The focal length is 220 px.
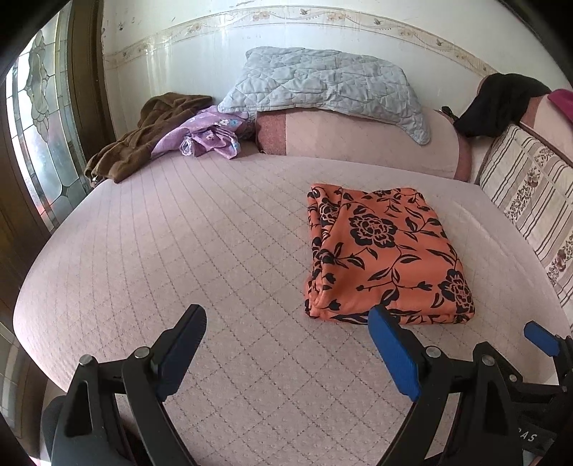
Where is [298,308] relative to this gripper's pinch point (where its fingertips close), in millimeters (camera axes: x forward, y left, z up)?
(117, -15, -39)

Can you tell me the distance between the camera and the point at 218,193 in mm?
436

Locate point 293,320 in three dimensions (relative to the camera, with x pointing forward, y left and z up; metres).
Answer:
(0.235, -0.009, -0.085)

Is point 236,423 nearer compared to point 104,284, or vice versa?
point 236,423

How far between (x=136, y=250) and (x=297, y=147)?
489 mm

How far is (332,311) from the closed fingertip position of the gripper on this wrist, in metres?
0.093

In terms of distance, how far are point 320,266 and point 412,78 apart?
75.3 centimetres

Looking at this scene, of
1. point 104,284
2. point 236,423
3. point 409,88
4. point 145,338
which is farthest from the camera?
point 409,88

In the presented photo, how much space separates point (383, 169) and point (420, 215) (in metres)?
0.261

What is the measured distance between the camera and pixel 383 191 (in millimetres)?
359

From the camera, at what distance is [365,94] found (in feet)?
1.489

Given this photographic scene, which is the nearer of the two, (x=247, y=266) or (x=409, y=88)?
(x=247, y=266)

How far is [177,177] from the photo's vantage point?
50.3cm

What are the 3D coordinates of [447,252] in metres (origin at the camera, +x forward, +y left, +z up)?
(0.249, -0.229, -0.012)

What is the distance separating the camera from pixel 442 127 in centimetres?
50.5

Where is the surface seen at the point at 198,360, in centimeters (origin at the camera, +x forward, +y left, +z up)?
(19.6, 9.2, -12.2)

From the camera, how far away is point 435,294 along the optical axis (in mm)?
202

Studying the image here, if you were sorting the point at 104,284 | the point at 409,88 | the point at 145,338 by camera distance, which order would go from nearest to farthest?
the point at 145,338 → the point at 104,284 → the point at 409,88

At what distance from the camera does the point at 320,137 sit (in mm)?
562

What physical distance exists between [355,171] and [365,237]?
290 millimetres

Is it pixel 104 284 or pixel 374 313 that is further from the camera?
pixel 104 284

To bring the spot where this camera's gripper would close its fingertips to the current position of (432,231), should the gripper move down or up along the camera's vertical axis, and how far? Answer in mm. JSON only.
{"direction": "up", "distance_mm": 54}

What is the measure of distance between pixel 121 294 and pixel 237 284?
0.178 m

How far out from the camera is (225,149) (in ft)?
1.842

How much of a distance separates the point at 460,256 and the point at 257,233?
0.356 metres

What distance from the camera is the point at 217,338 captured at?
8.51 inches

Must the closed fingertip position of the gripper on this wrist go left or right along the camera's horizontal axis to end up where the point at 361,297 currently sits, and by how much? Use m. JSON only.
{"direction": "right", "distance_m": 0.076}
